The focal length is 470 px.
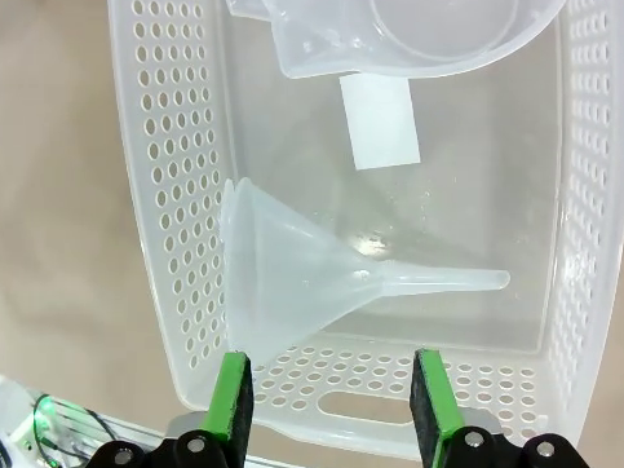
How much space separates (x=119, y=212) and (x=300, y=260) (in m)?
0.144

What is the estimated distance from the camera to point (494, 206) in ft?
0.772

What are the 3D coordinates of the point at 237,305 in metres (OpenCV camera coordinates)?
(-0.046, 0.044, 0.283)

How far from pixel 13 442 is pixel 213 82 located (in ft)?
2.499

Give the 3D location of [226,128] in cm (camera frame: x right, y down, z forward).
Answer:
(-5.0, -6.3, 27.1)

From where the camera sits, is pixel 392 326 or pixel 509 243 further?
pixel 392 326

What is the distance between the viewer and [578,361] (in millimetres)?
180

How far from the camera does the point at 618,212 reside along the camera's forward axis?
0.481 feet

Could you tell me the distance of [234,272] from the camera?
28.1cm

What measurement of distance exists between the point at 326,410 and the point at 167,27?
22.1cm

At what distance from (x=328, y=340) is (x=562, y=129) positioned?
0.188 metres

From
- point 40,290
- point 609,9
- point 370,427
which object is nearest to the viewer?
point 609,9

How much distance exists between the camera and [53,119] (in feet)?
1.048

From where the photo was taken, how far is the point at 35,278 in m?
0.390

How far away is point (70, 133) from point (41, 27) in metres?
0.091

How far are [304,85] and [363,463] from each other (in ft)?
0.875

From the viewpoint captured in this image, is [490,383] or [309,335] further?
[309,335]

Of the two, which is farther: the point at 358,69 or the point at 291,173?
the point at 291,173

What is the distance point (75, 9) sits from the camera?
0.283 metres

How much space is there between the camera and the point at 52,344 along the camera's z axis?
16.26 inches

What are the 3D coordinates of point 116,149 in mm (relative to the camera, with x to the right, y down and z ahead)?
(-137, -60, 307)

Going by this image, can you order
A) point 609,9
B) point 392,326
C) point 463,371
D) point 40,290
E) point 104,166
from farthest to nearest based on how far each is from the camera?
point 40,290 → point 104,166 → point 392,326 → point 463,371 → point 609,9

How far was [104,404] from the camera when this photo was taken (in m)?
0.415
